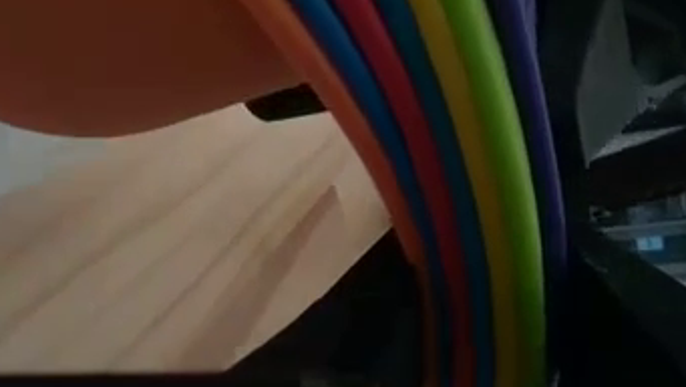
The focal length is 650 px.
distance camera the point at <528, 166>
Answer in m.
0.077 m

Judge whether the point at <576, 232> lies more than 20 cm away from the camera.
no

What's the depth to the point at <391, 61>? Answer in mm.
73 mm

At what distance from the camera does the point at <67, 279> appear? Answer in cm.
22.8 cm

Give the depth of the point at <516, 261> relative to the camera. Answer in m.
0.079 m

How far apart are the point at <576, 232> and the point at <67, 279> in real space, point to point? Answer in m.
0.185 m

